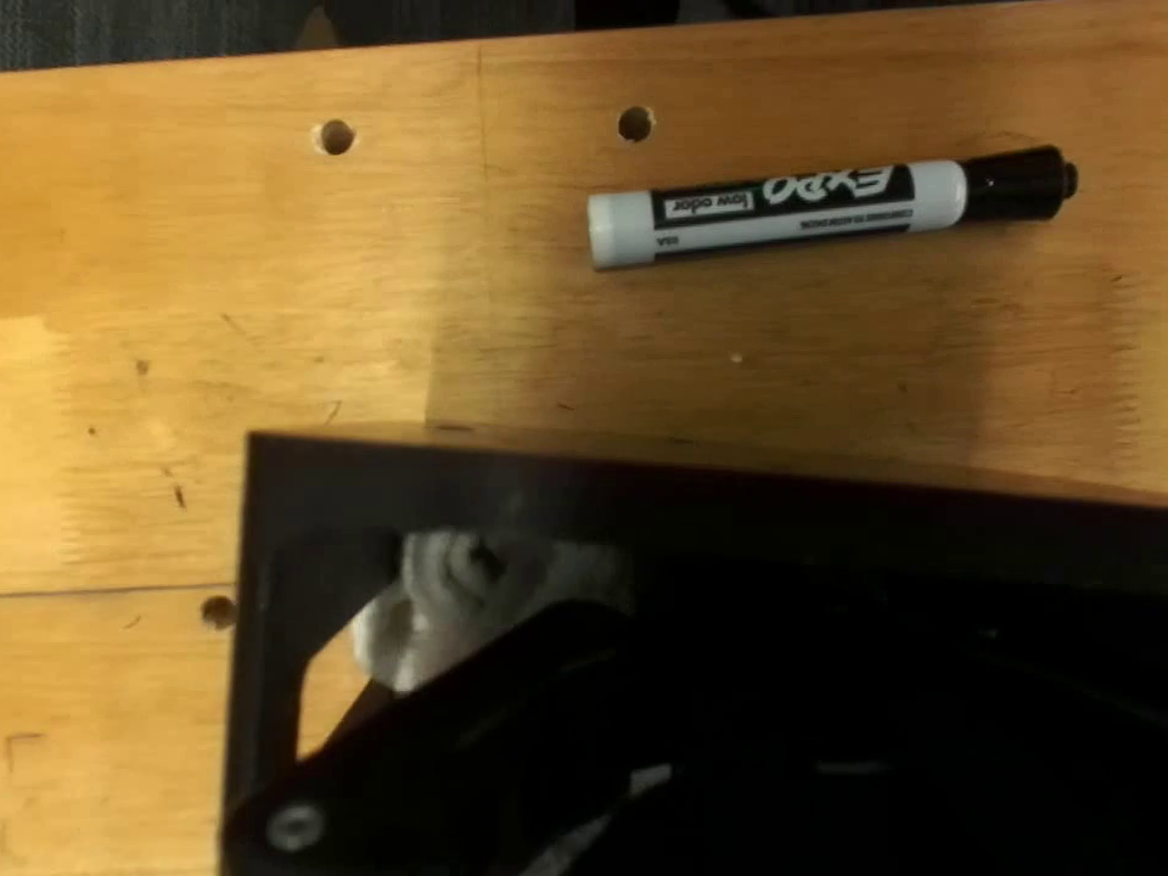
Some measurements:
(1) Tell me how long the marker seen at (776, 212) is, end to end. No need to be exact.
Solution: 5 inches.
(2) Depth estimate for the marker seen at (776, 212), please. No need to be exact.
Solution: 8 inches.
